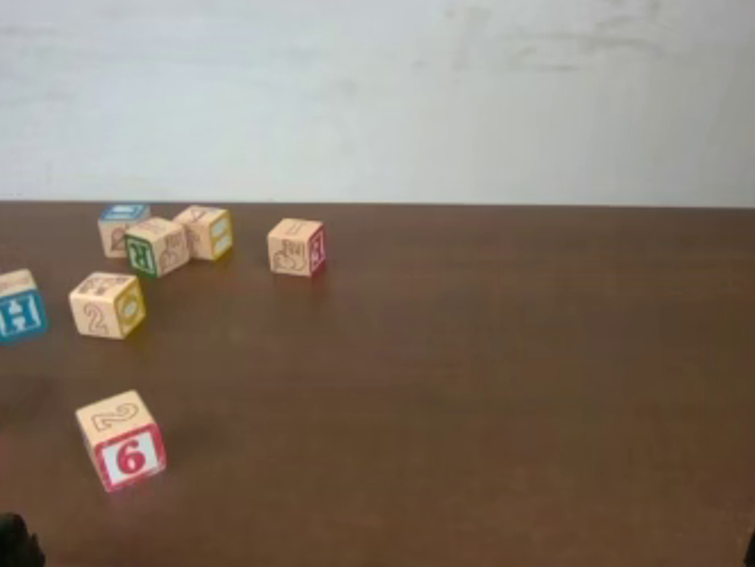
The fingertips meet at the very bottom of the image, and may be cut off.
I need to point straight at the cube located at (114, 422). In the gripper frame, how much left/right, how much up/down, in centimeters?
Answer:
12.6 cm to the left / 12.7 cm down
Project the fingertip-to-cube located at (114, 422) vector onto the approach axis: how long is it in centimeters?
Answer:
20.9 cm
